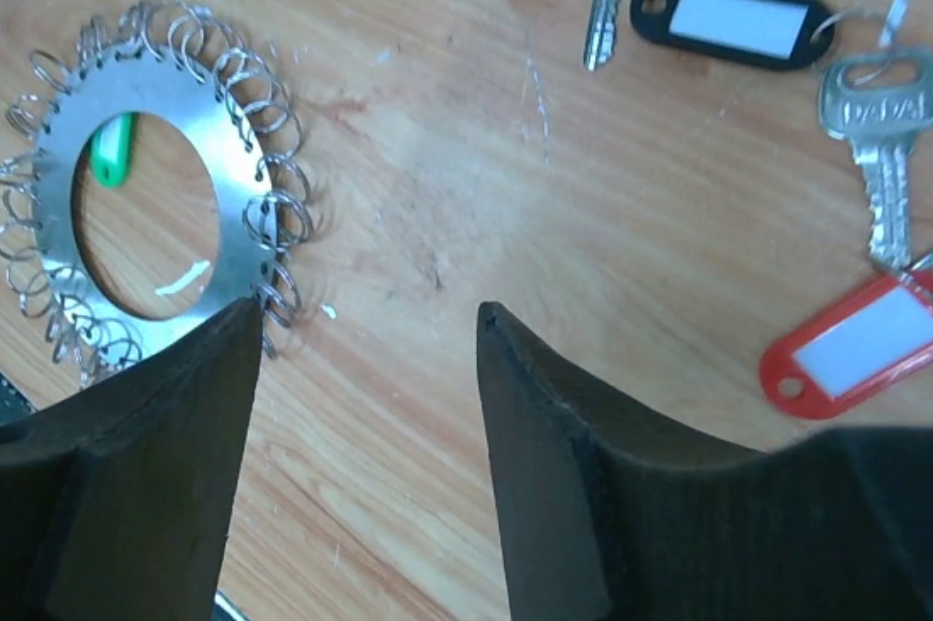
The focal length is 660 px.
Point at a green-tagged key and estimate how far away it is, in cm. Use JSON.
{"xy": [112, 143], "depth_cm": 27.5}
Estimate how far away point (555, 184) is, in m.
0.20
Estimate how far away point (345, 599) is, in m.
0.24
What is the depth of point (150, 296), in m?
0.28
